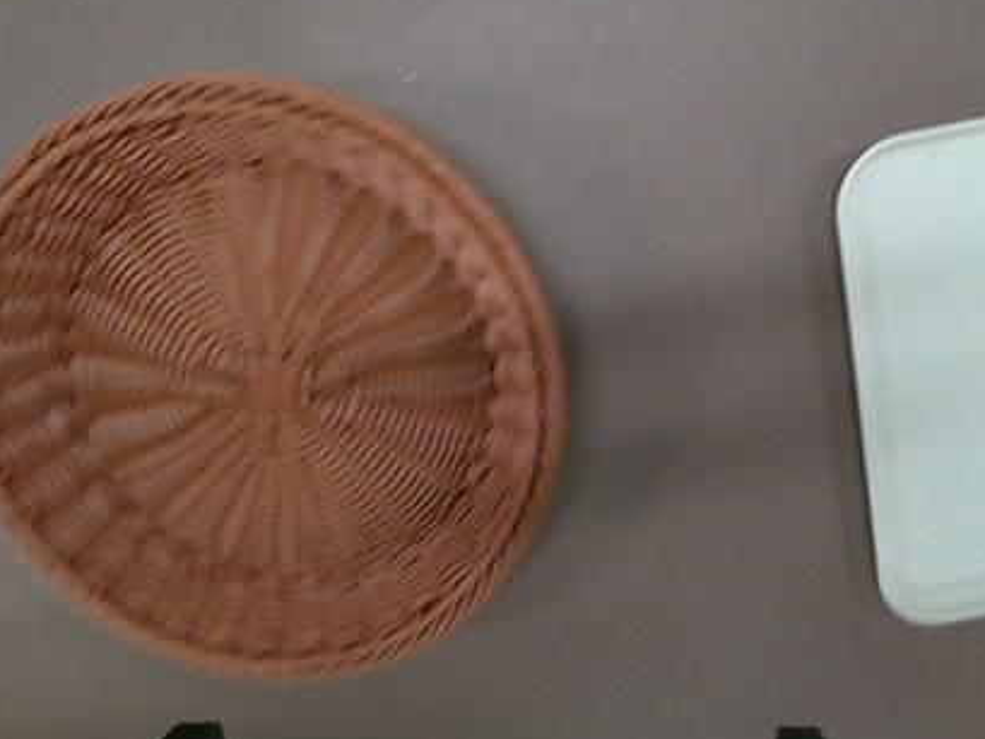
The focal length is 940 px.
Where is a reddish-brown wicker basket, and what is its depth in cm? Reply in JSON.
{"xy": [258, 381], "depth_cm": 48.1}
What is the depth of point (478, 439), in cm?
48.3
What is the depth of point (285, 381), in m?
0.480
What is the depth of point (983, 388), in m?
0.493
